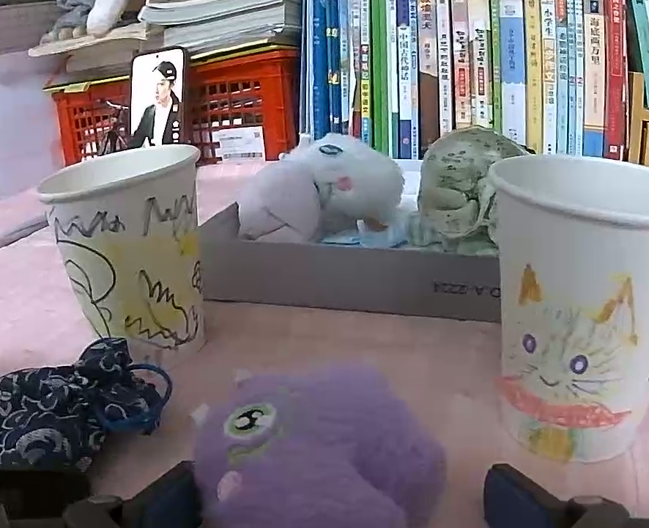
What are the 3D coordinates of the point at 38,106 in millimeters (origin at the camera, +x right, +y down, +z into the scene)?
(-409, -237, 689)

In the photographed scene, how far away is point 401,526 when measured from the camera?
0.107m

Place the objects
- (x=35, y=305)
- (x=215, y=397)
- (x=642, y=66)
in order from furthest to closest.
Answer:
(x=642, y=66)
(x=35, y=305)
(x=215, y=397)

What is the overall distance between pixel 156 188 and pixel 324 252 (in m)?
0.090

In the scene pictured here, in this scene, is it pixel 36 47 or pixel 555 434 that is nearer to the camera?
pixel 555 434

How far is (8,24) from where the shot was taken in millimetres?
629

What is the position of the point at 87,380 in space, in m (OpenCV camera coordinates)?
(-0.085, 0.039, 0.179)

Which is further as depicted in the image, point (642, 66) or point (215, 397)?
point (642, 66)

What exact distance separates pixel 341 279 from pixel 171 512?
16.9 centimetres

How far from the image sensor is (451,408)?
0.194 metres

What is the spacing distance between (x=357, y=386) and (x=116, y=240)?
0.120 m

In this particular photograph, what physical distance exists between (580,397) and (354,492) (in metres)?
0.083

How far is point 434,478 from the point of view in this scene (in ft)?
0.391

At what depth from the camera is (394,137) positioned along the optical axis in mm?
611

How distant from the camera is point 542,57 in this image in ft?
1.757

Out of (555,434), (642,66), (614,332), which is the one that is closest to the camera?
(614,332)

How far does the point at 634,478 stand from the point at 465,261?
0.402ft

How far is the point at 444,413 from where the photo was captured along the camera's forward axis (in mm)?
191

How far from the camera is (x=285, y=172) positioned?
333mm

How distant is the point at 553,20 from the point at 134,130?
482mm

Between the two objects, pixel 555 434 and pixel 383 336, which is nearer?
pixel 555 434

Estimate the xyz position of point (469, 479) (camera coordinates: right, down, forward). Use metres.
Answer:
(0.046, 0.067, 0.159)

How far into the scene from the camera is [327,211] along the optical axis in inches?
13.48
